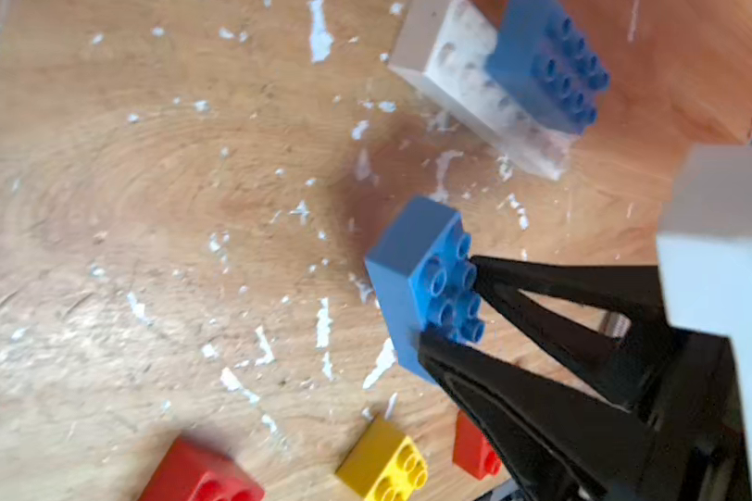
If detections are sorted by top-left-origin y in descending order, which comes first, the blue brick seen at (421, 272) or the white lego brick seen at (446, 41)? the blue brick
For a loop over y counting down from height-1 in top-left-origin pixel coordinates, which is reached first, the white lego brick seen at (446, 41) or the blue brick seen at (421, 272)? the blue brick
